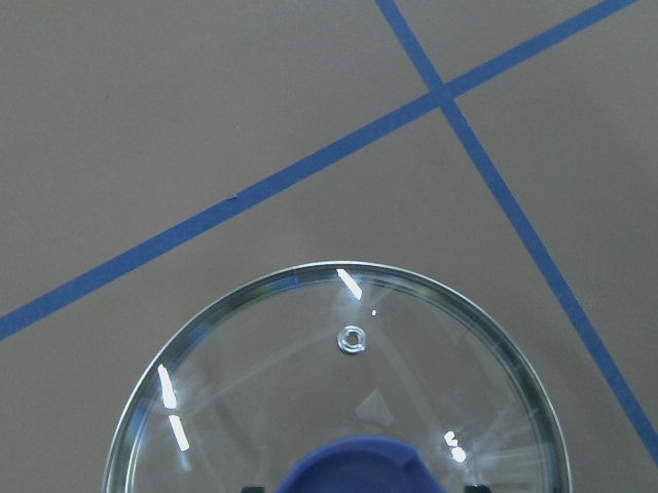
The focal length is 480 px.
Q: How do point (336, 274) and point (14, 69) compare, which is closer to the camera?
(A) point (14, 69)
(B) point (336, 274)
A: (B)
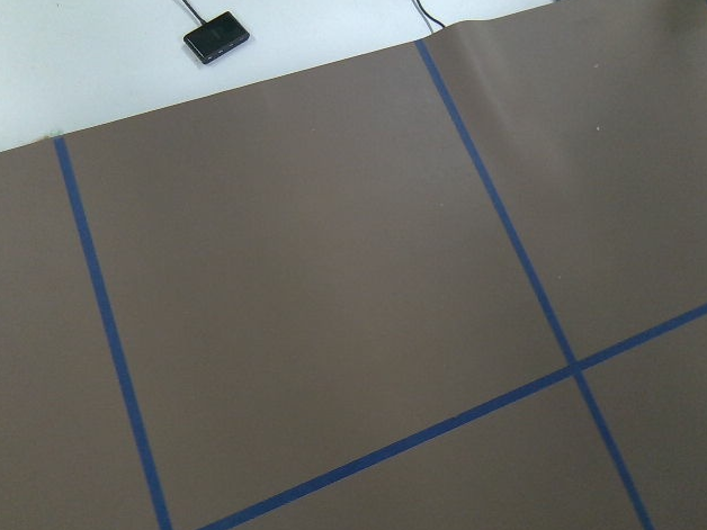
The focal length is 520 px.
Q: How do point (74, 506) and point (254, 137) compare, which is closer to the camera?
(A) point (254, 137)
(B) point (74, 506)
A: (B)
